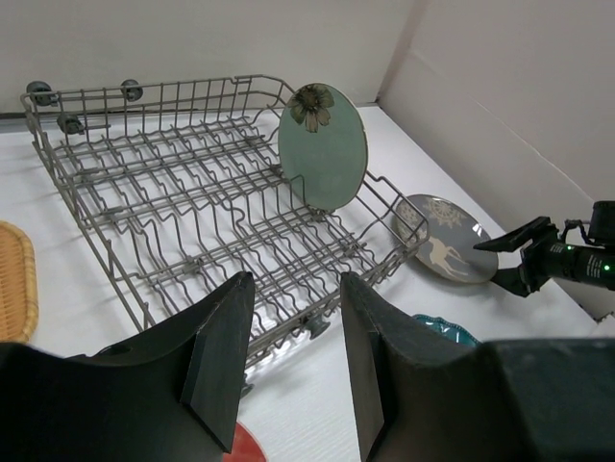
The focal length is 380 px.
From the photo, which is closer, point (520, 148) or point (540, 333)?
point (540, 333)

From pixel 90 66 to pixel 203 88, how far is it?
0.19 metres

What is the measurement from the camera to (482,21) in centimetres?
78.7

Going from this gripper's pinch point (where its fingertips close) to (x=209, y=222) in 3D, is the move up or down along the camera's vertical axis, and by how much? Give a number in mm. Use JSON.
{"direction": "up", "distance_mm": 36}

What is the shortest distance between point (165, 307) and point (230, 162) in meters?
0.30

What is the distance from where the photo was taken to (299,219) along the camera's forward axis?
624 mm

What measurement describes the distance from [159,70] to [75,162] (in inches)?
8.79

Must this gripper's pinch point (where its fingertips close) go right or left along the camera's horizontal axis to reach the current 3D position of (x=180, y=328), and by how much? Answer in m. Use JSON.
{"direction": "left", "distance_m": 0.025}

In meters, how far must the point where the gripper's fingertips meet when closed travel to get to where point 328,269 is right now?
0.42

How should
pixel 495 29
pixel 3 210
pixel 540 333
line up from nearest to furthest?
pixel 3 210
pixel 540 333
pixel 495 29

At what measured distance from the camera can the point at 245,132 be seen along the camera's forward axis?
0.73 m

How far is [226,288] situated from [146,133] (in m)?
0.60

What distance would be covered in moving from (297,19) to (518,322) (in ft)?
2.27

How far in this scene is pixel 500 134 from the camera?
2.673 feet

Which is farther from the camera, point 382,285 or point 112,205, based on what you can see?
point 382,285

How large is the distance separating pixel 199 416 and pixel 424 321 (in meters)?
0.51

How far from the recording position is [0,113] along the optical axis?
0.56m

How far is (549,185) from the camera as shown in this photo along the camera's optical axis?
2.500 ft

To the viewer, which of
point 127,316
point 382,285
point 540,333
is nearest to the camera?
point 127,316

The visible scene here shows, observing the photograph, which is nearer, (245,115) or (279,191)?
(279,191)

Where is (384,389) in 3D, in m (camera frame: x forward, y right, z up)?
(0.066, 0.013, -0.027)

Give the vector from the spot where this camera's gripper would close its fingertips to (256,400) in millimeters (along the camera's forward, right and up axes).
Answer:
(270, -55, -168)

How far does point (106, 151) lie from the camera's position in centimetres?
58.2

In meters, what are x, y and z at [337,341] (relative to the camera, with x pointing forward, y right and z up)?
(0.503, 0.037, -0.140)

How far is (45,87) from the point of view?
0.50m

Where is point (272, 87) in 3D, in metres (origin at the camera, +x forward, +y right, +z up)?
(0.800, -0.080, 0.318)

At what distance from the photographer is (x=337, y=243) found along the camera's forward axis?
615mm
